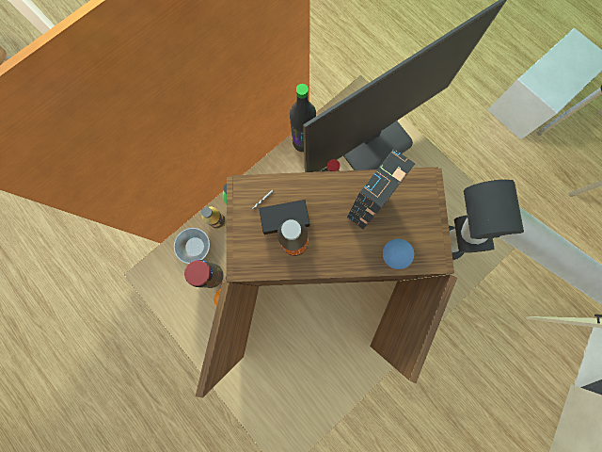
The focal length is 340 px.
What is the direct line distance between the bowl at (191, 245) and the bottle at (213, 217)?
A. 7 centimeters B. 15 centimeters
Answer: B
Checking: how far is the bottle at (213, 217) from my camera right now?
A. 69 centimeters B. 100 centimeters
Answer: B
Which lies at a shorter distance from the camera: the bowl at (191, 245) or the ball at (398, 253)?
A. the bowl B. the ball
Answer: B
